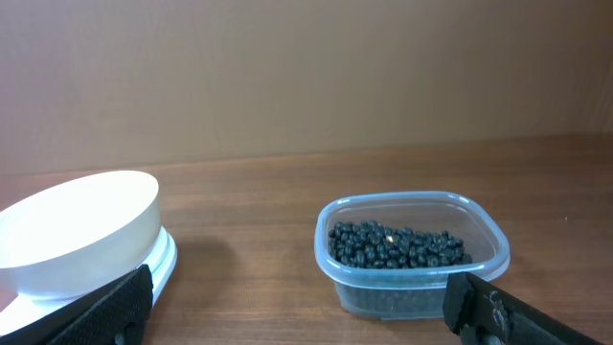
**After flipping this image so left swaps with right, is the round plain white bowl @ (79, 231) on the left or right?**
Right.

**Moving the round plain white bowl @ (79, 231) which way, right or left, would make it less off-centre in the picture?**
Right.

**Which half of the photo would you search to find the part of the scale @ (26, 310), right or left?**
Left.

